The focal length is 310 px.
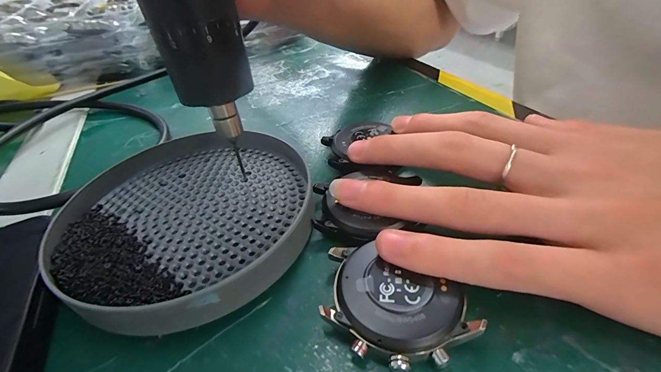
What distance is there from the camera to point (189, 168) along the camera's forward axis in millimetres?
179

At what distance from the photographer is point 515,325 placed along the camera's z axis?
10.6cm

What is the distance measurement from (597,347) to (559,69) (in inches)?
8.98

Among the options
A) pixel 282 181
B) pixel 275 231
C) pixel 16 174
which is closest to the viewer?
pixel 275 231

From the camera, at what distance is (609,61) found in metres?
0.22

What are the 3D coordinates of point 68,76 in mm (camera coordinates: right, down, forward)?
(-267, -112, 316)

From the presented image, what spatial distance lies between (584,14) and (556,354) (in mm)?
236

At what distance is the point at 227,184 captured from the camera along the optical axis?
16.5cm

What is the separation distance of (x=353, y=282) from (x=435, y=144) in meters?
0.07

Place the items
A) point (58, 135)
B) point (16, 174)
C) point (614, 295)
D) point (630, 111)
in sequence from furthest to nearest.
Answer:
point (58, 135)
point (630, 111)
point (16, 174)
point (614, 295)

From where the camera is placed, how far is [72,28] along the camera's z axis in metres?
0.30

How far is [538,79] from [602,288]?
0.23 metres

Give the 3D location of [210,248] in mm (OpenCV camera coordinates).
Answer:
(-51, 27, 133)

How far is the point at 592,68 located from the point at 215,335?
0.29 m

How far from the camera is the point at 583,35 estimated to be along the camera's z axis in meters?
0.22

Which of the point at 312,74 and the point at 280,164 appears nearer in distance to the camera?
the point at 280,164

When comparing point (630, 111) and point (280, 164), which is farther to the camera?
point (630, 111)

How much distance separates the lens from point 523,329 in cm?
10.5

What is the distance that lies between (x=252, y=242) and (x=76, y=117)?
0.788ft

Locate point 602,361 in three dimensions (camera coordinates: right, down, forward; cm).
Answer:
(8.2, 5.3, 9.4)

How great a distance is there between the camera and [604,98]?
23.1 centimetres

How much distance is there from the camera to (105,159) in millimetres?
212
